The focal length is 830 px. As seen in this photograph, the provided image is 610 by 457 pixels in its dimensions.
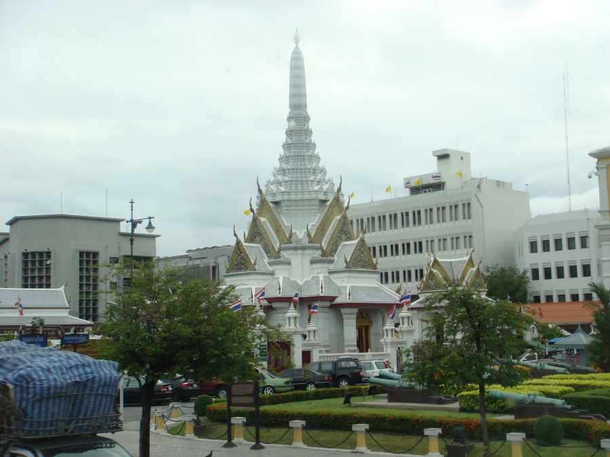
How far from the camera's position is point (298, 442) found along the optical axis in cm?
2147

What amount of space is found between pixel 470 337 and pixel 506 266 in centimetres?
5618

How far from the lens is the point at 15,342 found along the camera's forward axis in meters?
12.1

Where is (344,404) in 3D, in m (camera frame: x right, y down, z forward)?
(1.30, 5.77, 27.33)

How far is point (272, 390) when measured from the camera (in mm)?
33000

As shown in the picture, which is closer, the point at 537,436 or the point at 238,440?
the point at 537,436

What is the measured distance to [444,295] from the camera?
17.9 metres

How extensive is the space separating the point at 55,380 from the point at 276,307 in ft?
123

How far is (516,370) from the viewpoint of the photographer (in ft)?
58.4

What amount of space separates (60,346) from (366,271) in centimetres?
2236

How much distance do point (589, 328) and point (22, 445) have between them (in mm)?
55908

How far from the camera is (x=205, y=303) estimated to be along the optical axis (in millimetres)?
18609

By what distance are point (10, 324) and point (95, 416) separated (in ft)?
129

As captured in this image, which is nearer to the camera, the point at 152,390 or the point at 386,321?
the point at 152,390

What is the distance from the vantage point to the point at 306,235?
50000mm

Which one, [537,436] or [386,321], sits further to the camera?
[386,321]

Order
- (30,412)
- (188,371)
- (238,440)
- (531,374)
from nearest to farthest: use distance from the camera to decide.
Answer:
(30,412), (188,371), (238,440), (531,374)

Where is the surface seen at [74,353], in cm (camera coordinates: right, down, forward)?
(-318, 173, 1152)

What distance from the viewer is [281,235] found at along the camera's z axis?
50250 millimetres

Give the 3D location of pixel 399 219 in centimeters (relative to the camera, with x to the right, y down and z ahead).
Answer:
(855, -80, 7544)

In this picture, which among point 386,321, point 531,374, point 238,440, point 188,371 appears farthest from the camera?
point 386,321

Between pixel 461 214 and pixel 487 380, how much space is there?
2125 inches

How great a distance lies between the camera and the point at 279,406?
27.3 m
